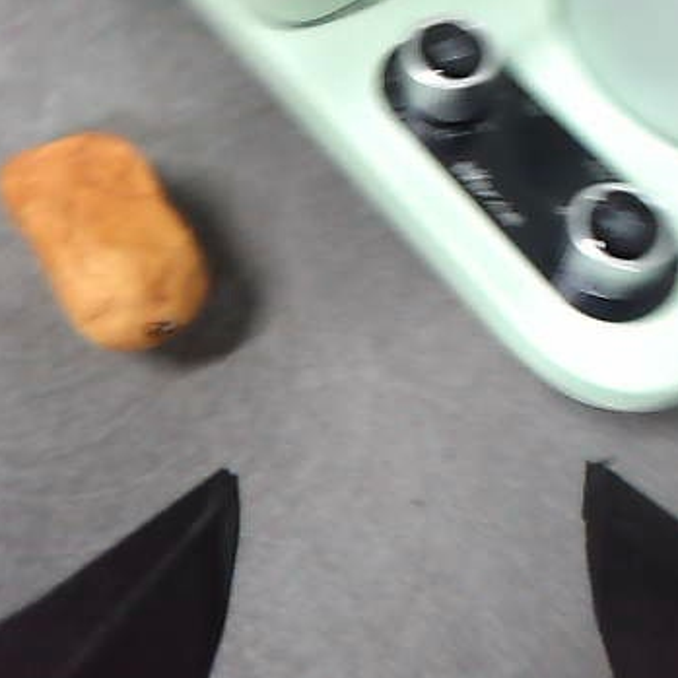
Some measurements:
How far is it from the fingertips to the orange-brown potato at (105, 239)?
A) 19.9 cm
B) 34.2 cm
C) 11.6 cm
A)
